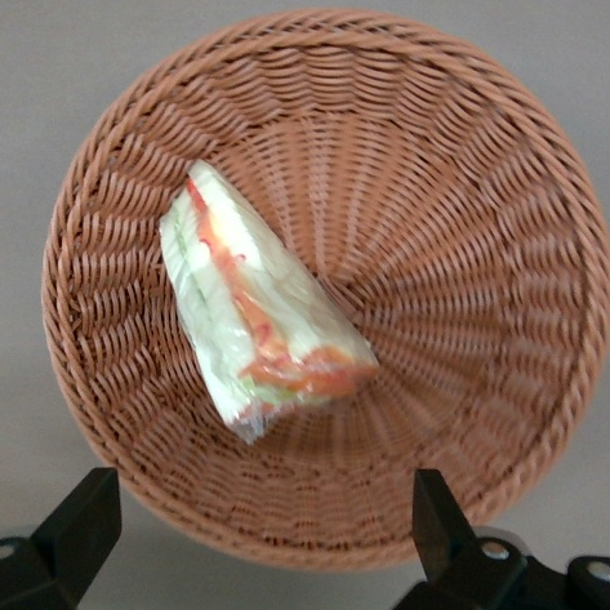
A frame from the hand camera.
In the wrist camera view, aligning the jaws with the sandwich seen at x=258, y=302 takes a move of 8 mm left and 51 mm up.
Along the gripper's pointing direction, the sandwich seen at x=258, y=302 lies ahead of the fingertips by 48 mm.
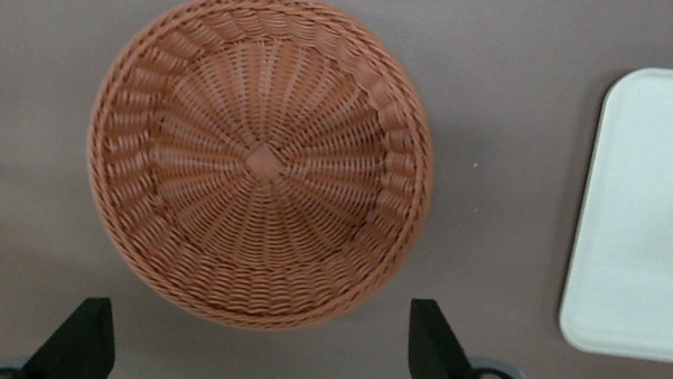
Along the gripper's pointing direction, the tray seen at x=650, y=228 lies ahead of the fingertips by 281 mm.
